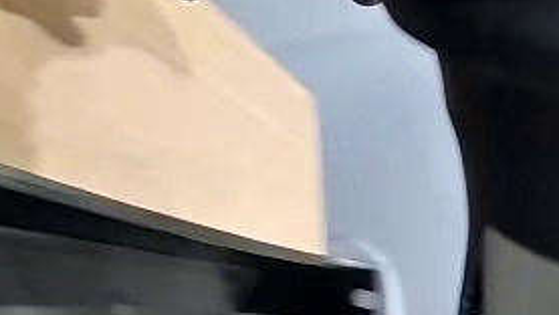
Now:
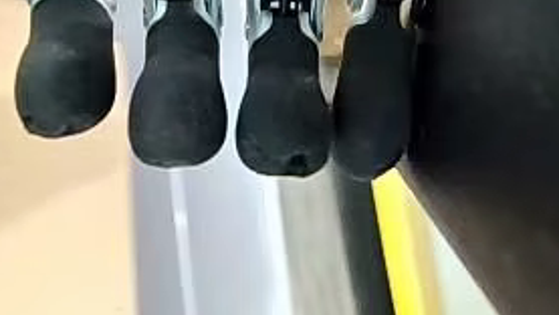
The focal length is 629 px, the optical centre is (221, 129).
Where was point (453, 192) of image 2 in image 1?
on the gripper
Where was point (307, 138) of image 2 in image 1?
moved
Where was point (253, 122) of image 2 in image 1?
moved
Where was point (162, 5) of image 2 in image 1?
moved
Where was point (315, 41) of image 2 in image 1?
moved
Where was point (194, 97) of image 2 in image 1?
moved
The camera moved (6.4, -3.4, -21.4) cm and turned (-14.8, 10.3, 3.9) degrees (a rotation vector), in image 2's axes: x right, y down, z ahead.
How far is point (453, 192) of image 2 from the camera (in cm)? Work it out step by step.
Match in image 1: it moves with the camera, so can't triangulate
Depth by eye ≈ 9.5 cm
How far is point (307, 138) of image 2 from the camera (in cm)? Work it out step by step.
Match in image 1: it moved, so can't triangulate
Depth by eye ≈ 10.8 cm
